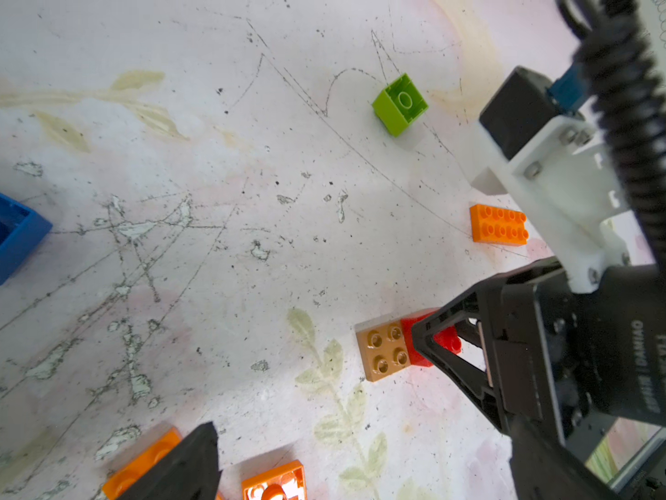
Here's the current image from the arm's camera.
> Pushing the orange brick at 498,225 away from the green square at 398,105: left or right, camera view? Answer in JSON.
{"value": "right"}
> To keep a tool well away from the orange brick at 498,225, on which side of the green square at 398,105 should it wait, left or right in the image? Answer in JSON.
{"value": "left"}
